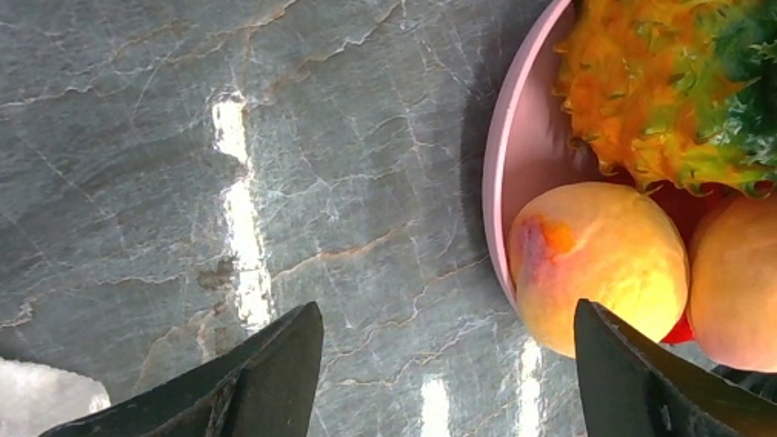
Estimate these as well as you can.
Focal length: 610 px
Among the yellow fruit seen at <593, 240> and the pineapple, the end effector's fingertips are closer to the yellow fruit.
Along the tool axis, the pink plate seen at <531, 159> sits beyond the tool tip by 126 millimeters.
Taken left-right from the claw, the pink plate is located 38 millimeters to the right.
